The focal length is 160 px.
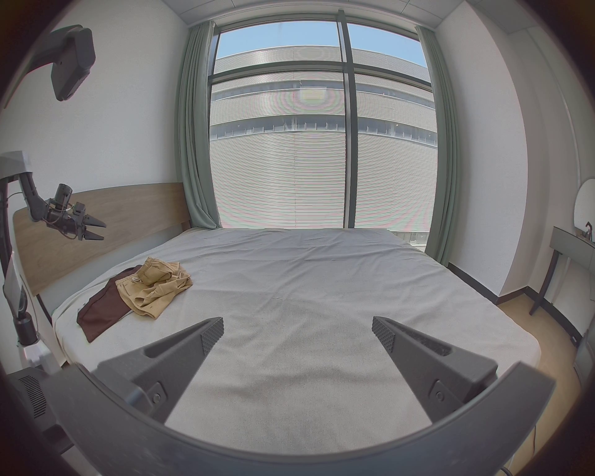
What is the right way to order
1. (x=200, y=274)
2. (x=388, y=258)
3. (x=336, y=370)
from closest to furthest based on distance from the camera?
(x=336, y=370), (x=200, y=274), (x=388, y=258)

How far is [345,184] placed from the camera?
4.779ft

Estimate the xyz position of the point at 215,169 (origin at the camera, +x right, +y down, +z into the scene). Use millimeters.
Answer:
(-794, -666, 1395)

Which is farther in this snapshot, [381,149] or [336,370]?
[381,149]

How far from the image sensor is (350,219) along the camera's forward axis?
1.439 metres

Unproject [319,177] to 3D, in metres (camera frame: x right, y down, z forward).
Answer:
(0.215, -0.571, 1.452)

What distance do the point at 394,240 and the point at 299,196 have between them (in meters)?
0.910

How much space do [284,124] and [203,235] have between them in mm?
1235

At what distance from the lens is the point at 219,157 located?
4.464ft

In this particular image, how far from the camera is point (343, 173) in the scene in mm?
1444

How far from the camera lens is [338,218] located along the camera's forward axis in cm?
156.9

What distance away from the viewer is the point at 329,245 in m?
1.000

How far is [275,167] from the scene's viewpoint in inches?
55.56

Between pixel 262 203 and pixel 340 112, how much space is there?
46.09 inches

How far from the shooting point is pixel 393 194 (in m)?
1.359

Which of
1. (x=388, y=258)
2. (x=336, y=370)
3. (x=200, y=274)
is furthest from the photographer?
(x=388, y=258)

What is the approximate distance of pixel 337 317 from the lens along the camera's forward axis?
434 mm

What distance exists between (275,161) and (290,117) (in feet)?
1.492

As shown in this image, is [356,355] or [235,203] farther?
[235,203]

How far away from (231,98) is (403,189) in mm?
1920

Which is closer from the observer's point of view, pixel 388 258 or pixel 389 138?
pixel 388 258

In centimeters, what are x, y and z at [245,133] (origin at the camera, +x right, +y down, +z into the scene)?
(-48.4, -98.2, 130.8)

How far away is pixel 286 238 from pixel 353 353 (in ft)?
3.076
